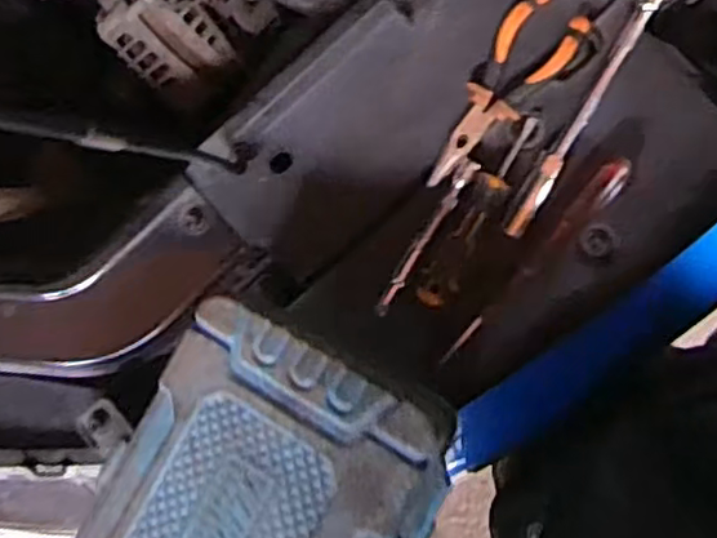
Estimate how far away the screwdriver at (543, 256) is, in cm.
56.7
